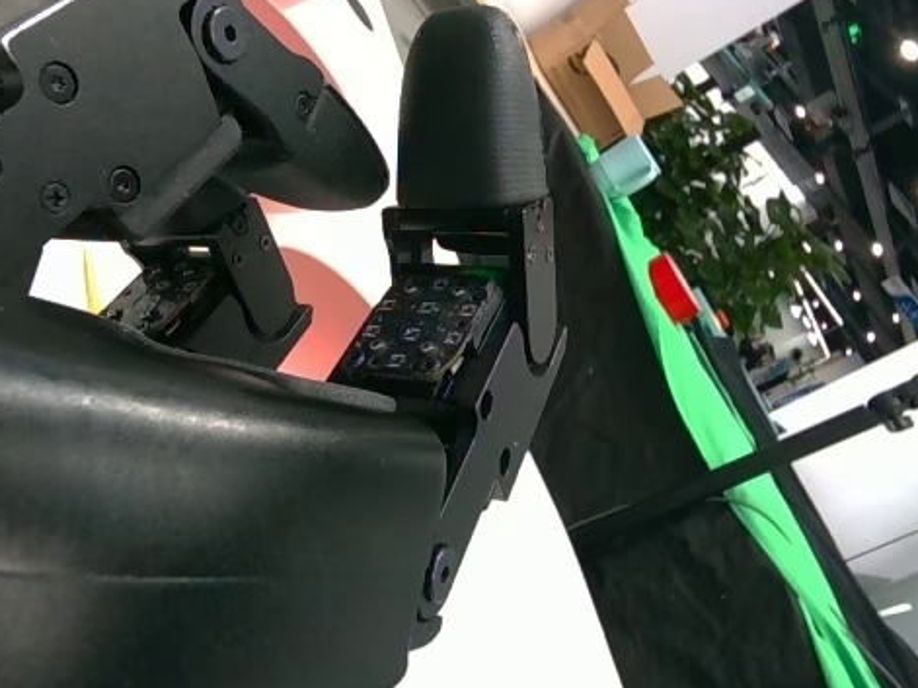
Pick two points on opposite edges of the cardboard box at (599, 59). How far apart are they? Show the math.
Actual size ≈ 42.3 cm
Endpoints: (568, 10), (642, 126)
Size in pixels = √((642 - 568)² + (126 - 10)²) = 138 px
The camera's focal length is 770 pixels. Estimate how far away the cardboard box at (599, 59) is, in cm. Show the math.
Depth = focal length × actual size / size in pixels = 770 × 42.3 / 138 = 236.0 cm
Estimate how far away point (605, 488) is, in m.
0.904
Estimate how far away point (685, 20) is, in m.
2.530
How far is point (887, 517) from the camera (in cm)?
172.2
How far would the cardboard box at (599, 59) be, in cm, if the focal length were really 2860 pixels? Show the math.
Depth = focal length × actual size / size in pixels = 2860 × 42.3 / 138 = 876.7 cm
